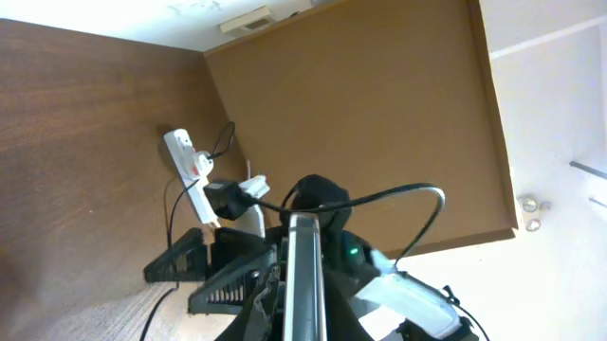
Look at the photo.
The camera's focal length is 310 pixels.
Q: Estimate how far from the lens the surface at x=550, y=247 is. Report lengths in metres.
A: The surface at x=550, y=247 sits about 2.816 metres away.
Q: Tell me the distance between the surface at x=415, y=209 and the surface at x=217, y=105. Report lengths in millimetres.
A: That's roughly 719 millimetres.
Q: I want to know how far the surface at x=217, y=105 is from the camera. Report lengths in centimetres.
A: 93.7 centimetres.
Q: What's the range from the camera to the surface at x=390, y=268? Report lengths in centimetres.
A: 43.9 centimetres from the camera.
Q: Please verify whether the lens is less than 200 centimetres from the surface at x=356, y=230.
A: yes
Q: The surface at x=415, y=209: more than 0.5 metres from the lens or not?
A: yes
